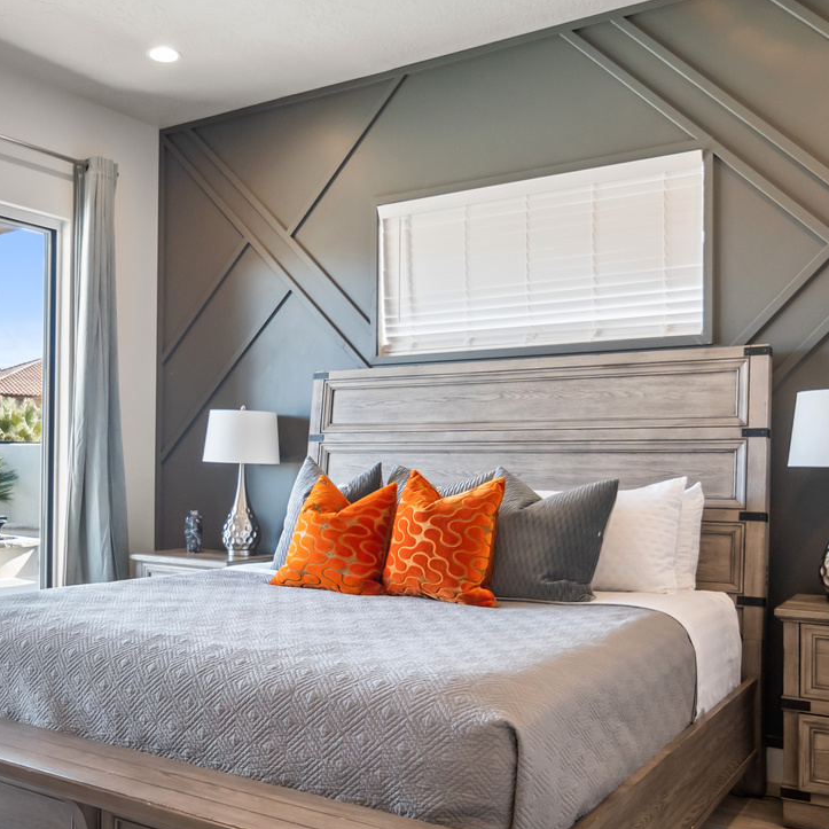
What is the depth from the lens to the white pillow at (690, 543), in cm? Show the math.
Opposite edges: (694, 481), (684, 591)
Actual size parallel to the image plane: about 38.2 cm
Apparent size = sqrt((694 - 684)^2 + (591 - 481)^2) = 110 px
Focal length: about 1010 px
Depth = focal length * actual size / apparent size = 1010 * 38.2 / 110 = 350.7 cm
